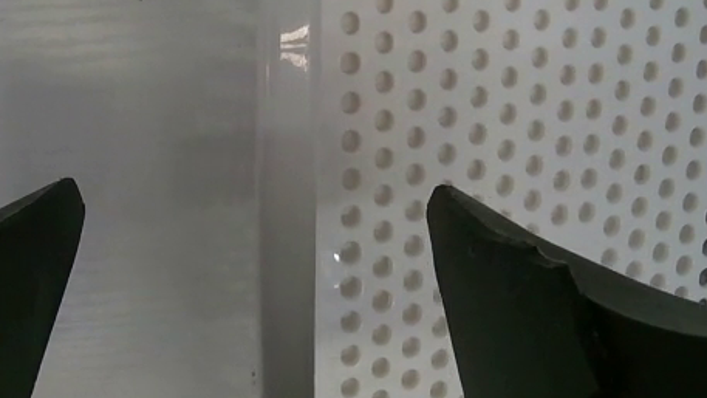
Q: What's the z-distance of the white perforated plastic basket at (x=542, y=13) from the camera in metres? Answer in a sentence.
A: The camera is 0.191 metres from the white perforated plastic basket at (x=542, y=13).
Q: Should the hand be moved left or right to match up with the white perforated plastic basket at (x=542, y=13)? Tell me briefly.
A: Confirmed: right.
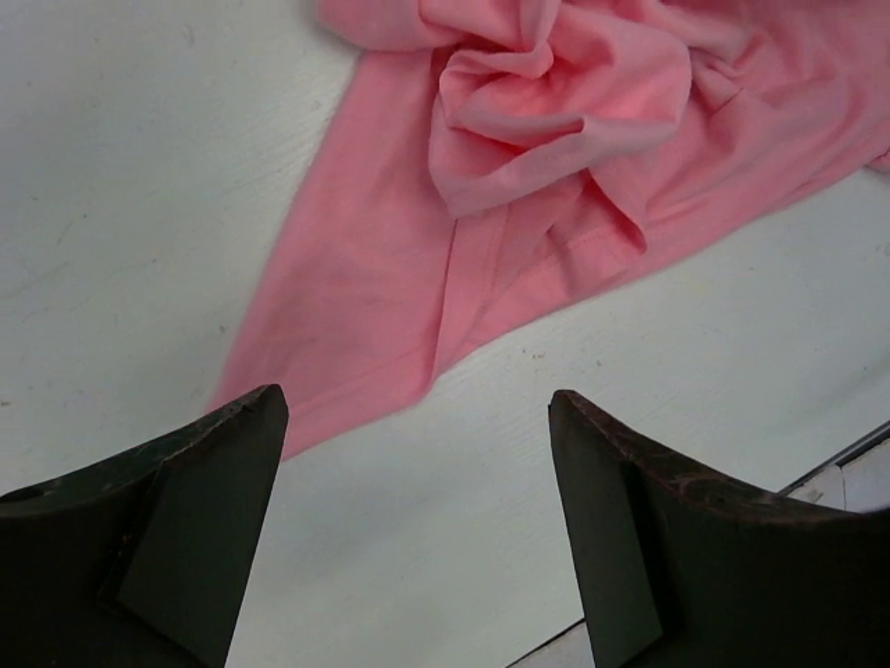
Q: What's the z-distance of the pink cloth at (x=530, y=153) from the camera in metres? Answer in a sentence.
A: The camera is 0.176 metres from the pink cloth at (x=530, y=153).
Q: Should the hand be moved left or right to match up with the pink cloth at (x=530, y=153)? Tell me briefly.
A: Confirmed: right.
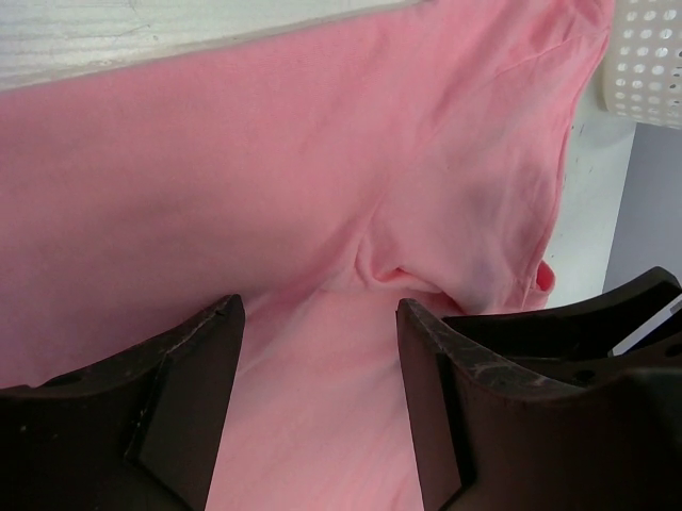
Q: What's the z-distance of the pink cloth at (x=333, y=170) from the camera in metres? Answer in a sentence.
A: The camera is 0.165 metres from the pink cloth at (x=333, y=170).
